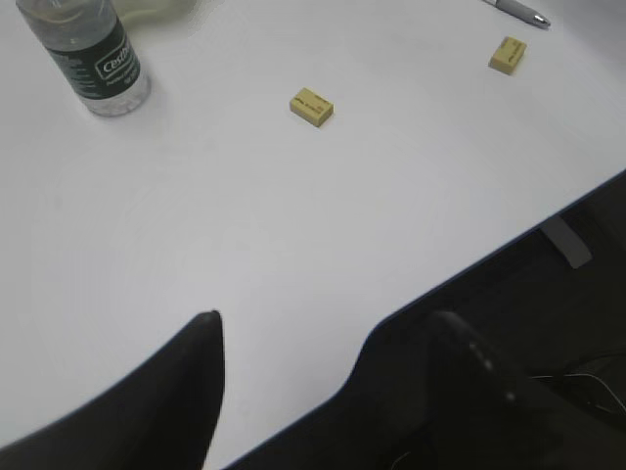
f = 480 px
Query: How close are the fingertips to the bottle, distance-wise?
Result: Measured from the fingertips, the bottle is 31.9 cm away.
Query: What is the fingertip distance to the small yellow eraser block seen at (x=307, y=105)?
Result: The Euclidean distance from the gripper fingertips to the small yellow eraser block seen at (x=307, y=105) is 31.0 cm.
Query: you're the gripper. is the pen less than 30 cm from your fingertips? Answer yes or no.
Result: No
